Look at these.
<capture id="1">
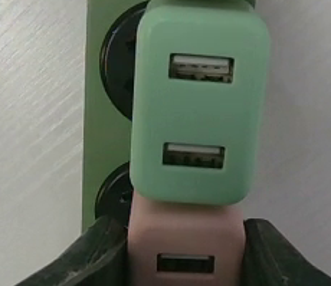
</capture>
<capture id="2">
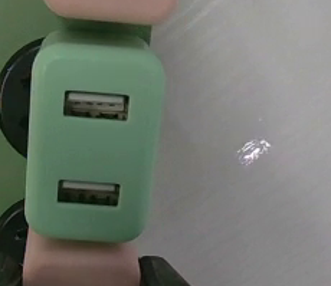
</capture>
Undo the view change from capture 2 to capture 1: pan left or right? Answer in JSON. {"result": "right"}
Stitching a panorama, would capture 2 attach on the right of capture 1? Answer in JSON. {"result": "yes"}
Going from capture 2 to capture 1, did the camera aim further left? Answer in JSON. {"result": "yes"}
